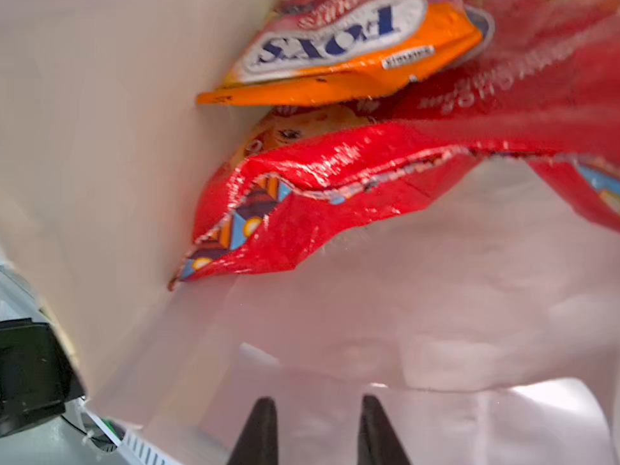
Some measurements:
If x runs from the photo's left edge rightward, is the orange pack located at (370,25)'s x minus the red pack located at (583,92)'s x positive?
no
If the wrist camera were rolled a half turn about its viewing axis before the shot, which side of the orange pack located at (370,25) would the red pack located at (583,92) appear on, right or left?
left
